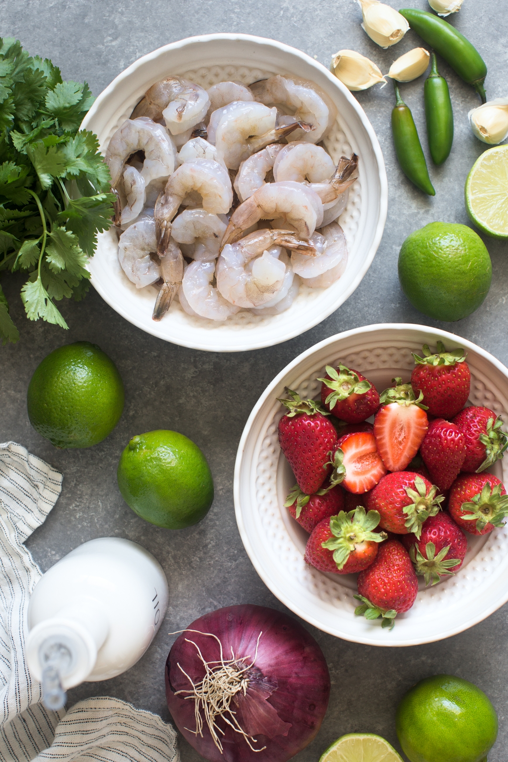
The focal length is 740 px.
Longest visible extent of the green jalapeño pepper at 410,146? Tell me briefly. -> It measures roughly 6.4 centimetres.
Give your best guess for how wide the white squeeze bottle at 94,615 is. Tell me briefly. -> Roughly 6.2 centimetres.
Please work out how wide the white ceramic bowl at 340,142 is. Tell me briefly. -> Close to 16.1 centimetres.
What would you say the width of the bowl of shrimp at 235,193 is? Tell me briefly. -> It's about 16.1 centimetres across.
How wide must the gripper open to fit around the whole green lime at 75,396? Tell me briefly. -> Approximately 5.2 centimetres.
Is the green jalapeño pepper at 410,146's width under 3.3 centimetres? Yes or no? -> yes
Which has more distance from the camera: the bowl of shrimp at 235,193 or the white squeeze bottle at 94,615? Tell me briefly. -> Looks like the bowl of shrimp.
